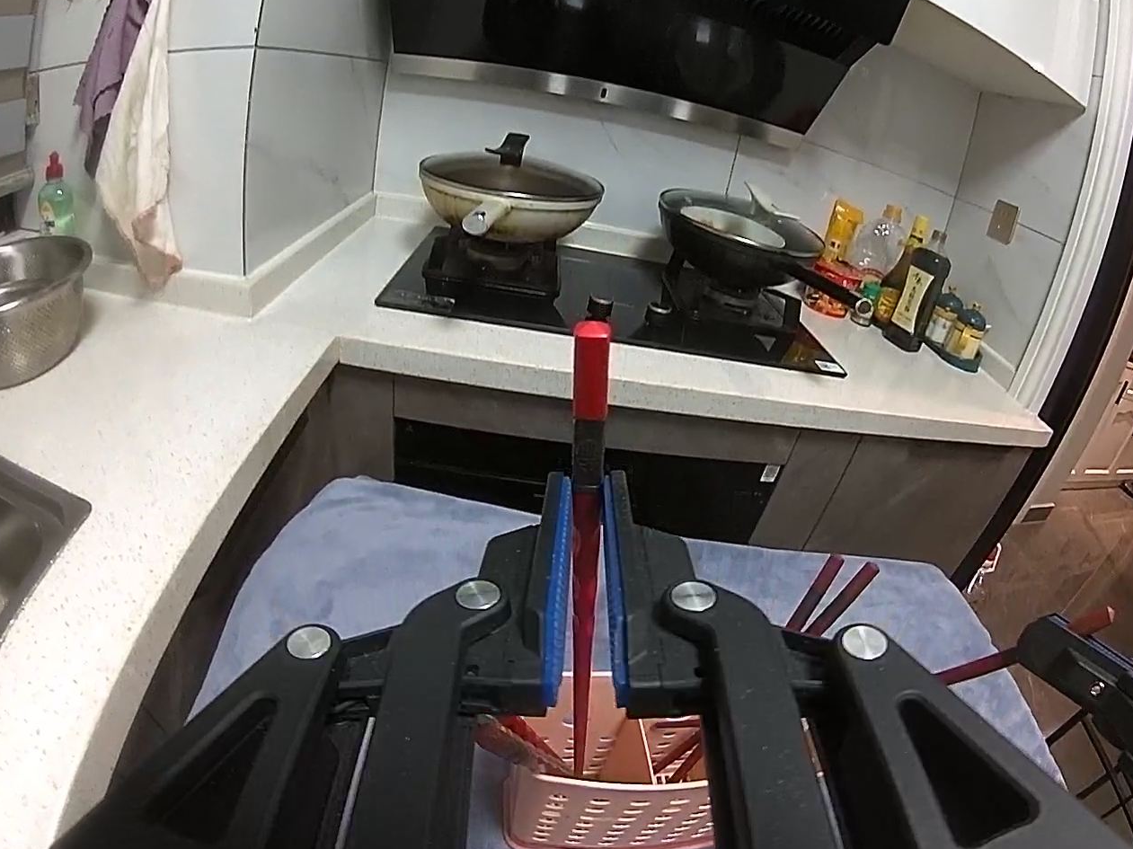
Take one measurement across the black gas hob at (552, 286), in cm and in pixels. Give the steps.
Actual size ≈ 72.3 cm
Edges: (404, 263), (803, 325)
Size in the image = √((803 - 404)² + (325 - 263)²) = 404 px
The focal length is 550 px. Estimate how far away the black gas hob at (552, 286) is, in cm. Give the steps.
Distance from the camera = focal length × actual size / size in the image = 550 × 72.3 / 404 = 98.4 cm
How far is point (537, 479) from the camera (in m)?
0.796
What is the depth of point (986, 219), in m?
1.101
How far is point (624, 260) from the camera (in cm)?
118.2
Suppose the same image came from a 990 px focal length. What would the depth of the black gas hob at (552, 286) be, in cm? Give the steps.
Distance from the camera = focal length × actual size / size in the image = 990 × 72.3 / 404 = 177.2 cm
